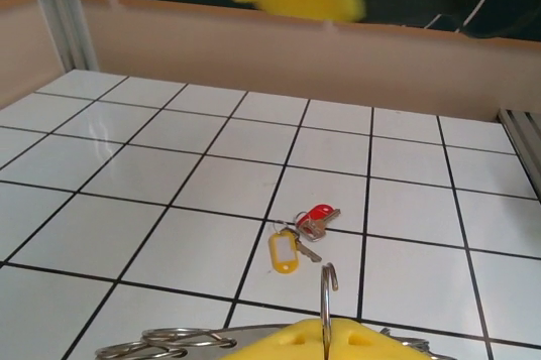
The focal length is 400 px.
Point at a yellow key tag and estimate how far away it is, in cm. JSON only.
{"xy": [281, 242], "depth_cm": 37.5}
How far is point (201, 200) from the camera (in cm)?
41.7
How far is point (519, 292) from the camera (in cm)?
34.8
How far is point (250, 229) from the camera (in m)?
0.39
